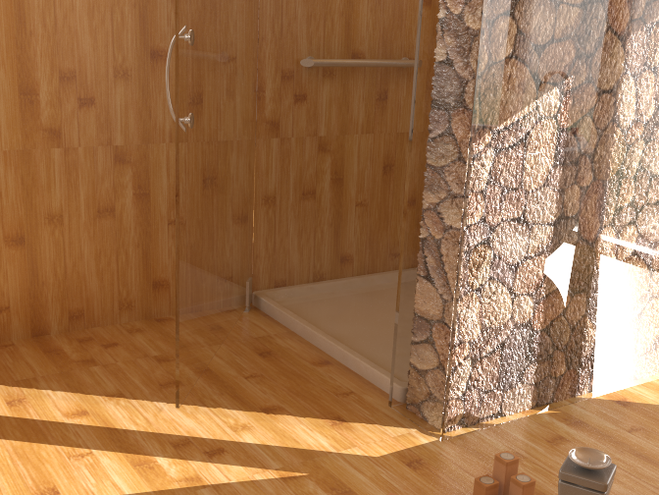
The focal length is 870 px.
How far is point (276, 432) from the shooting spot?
2.44 meters

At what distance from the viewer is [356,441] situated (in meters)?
2.41

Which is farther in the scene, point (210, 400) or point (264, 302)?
point (264, 302)

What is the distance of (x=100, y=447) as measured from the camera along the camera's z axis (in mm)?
2309

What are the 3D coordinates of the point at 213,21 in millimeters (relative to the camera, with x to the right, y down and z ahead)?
(-337, -655, 2534)

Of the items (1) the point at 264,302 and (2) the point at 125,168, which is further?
(1) the point at 264,302

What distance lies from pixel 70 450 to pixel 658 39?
1.99 m

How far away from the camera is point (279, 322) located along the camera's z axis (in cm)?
328

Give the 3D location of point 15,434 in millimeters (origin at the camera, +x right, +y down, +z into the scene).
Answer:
(-856, 509, 2353)

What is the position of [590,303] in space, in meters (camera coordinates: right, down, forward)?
(0.79, 0.17, 2.64)

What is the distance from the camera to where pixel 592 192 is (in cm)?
251

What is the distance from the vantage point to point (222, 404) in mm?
2594

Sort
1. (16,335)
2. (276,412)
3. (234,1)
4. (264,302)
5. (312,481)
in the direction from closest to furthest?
(312,481) → (276,412) → (234,1) → (16,335) → (264,302)

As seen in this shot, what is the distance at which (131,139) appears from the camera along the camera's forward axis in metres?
3.03

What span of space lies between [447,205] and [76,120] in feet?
4.41

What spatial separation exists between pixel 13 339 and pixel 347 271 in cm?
138

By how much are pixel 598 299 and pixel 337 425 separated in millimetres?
887

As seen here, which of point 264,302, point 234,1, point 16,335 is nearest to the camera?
point 234,1

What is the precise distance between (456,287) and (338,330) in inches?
37.2

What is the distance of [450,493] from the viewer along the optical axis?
218 cm

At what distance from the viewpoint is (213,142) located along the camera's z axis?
2.65m

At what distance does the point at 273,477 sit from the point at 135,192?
1.30 m

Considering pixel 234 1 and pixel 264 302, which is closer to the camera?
pixel 234 1
